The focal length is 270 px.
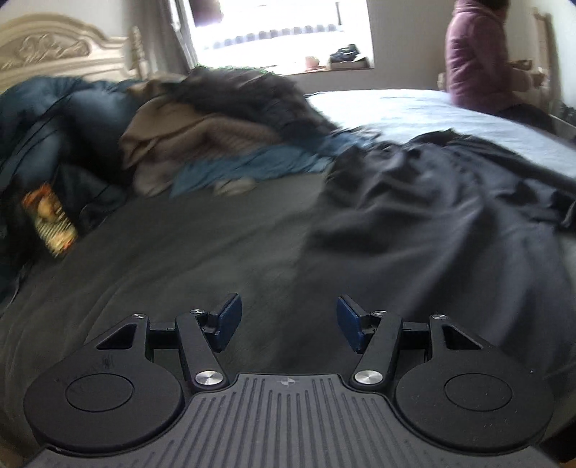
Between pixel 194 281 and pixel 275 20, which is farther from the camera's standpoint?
pixel 275 20

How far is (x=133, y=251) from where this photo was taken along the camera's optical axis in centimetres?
33.3

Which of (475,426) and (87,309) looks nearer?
(475,426)

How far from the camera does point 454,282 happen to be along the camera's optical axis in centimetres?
20.7

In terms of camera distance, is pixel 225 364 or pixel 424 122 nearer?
pixel 225 364

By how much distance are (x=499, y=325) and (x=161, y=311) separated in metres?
0.301

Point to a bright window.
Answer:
(281, 32)

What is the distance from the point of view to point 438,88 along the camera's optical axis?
1822 millimetres

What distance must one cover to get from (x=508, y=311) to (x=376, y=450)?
0.212 metres

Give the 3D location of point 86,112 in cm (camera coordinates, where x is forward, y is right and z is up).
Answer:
(46.1, -48.9, 30.0)

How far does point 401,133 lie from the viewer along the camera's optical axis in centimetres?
59.3

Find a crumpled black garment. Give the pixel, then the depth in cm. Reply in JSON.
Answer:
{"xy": [442, 201], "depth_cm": 31.4}

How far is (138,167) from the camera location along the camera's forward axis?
0.519 metres

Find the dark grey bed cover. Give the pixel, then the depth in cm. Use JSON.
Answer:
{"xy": [187, 252], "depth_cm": 31.3}

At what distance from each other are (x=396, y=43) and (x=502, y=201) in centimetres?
219.8

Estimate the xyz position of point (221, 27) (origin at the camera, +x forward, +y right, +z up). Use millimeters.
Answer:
(2119, -709, 2179)

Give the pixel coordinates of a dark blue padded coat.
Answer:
(54, 122)

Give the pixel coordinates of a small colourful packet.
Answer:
[49,219]

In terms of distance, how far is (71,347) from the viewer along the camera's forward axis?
0.646ft

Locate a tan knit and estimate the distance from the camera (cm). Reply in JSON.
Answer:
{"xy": [187, 143], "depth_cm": 50.1}

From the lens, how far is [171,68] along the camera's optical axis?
163.0cm

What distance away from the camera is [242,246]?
304mm

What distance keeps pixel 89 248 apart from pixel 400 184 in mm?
493
